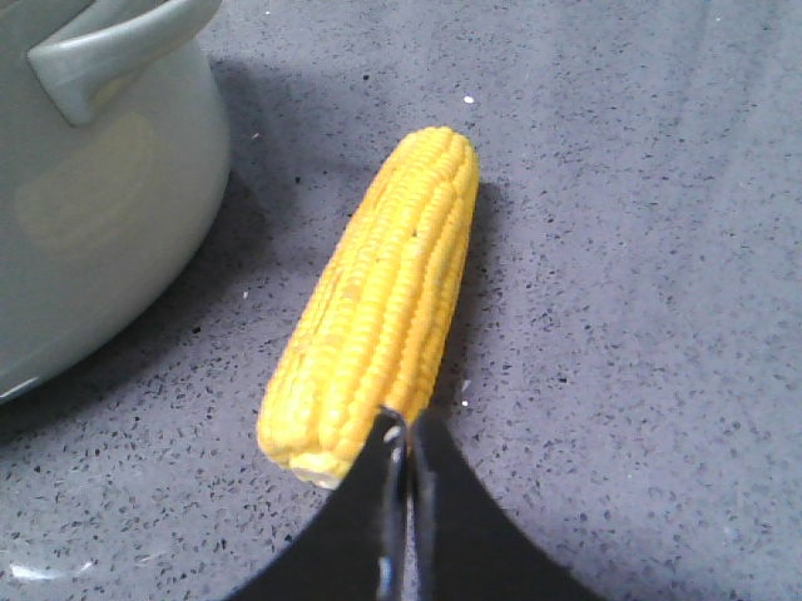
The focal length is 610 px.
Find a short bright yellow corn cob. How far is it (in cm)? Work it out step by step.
Pixel: (382, 302)
Endpoints: (321, 276), (446, 339)
Size in pixels = √((446 - 321)² + (339 - 276)²) = 140 px
Actual size ≈ 4.9 cm
Distance from the camera = focal length × actual size / size in pixels = 610 × 4.9 / 140 = 21.4 cm
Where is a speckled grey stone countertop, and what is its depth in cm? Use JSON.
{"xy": [652, 251], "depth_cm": 26.2}
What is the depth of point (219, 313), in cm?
26.0
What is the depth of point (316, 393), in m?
0.179
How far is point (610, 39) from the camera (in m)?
0.372
